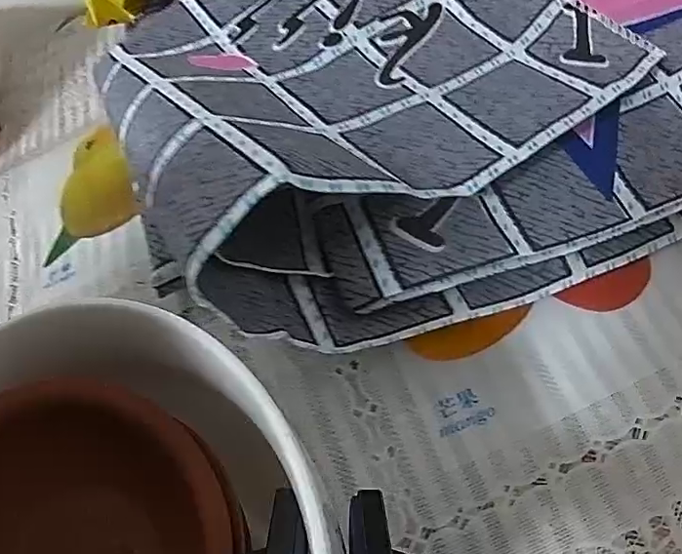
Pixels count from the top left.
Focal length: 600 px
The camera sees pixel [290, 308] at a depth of 16 cm.
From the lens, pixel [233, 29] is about 23 cm away.
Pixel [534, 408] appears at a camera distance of 16 cm.
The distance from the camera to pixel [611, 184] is 17 cm.
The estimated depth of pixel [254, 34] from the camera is 22 cm.
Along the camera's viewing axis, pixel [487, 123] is 18 cm out.
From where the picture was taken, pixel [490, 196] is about 17 cm away.
